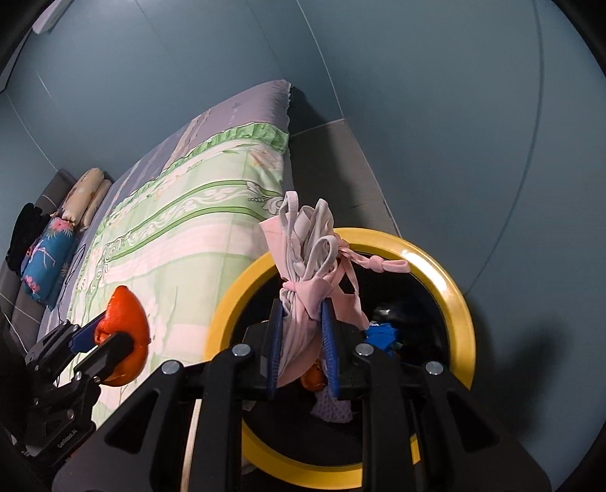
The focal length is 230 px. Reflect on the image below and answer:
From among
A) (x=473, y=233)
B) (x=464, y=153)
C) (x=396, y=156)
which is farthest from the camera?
(x=396, y=156)

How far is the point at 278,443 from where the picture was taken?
0.18 meters

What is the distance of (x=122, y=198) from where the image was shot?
105.9cm

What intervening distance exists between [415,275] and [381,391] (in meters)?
0.19

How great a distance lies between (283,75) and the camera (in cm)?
120.8

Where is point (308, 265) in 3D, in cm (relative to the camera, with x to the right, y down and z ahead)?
(0.3, 1.0, 12.0)

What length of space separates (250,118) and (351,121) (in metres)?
0.67

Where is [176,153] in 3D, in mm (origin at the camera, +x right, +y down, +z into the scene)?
(-642, -473, 998)

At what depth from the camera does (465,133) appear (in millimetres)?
199

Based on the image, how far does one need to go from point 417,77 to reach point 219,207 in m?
0.41

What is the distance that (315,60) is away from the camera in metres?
1.13

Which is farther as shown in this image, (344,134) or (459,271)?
(344,134)

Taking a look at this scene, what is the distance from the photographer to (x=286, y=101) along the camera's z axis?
1.07 m

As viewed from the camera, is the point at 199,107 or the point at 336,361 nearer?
the point at 336,361

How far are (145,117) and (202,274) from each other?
172.2 cm

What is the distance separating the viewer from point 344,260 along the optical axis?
0.12 m

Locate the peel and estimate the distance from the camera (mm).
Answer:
(129,314), 117 mm

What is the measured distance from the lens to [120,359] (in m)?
0.10
